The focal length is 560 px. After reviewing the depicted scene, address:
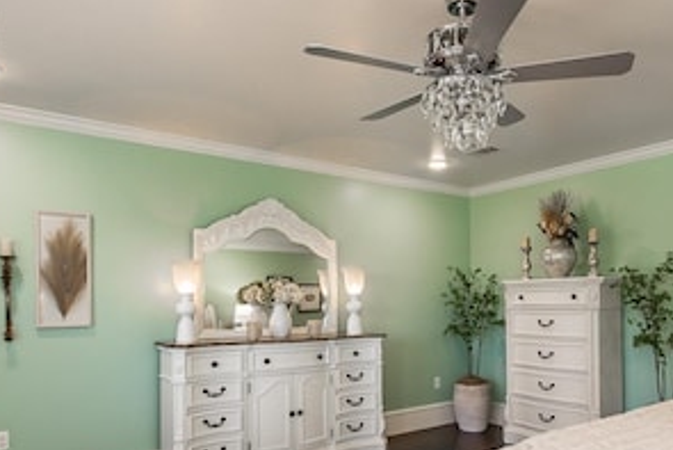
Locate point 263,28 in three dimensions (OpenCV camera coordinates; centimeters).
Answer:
(-28, -82, 259)

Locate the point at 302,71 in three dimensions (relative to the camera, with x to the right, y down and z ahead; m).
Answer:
(-0.14, -0.75, 3.00)

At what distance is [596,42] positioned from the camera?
2490 mm

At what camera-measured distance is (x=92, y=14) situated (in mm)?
2566

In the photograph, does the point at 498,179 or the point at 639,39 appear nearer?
the point at 639,39

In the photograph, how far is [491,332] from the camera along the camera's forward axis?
5333mm

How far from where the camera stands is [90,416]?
3689mm

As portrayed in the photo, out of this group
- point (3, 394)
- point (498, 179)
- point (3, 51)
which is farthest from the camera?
point (498, 179)

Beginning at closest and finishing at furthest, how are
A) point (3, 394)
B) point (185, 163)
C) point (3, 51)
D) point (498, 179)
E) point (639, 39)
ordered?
point (639, 39) → point (3, 51) → point (3, 394) → point (185, 163) → point (498, 179)

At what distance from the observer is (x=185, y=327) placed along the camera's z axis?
3.75 m

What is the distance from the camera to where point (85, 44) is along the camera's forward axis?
9.28ft

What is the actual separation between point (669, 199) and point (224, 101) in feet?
10.5

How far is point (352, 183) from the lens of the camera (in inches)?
195

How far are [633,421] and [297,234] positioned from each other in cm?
304

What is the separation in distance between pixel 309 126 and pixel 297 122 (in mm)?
111

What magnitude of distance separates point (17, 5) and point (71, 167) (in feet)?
4.87

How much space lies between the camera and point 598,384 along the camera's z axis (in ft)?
12.4

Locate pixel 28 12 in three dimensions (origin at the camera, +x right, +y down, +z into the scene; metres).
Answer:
(-1.21, -0.83, 2.58)

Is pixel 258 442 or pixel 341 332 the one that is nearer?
pixel 258 442

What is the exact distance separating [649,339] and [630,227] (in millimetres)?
907

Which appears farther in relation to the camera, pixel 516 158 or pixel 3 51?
pixel 516 158

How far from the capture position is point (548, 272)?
173 inches

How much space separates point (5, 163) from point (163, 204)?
899mm
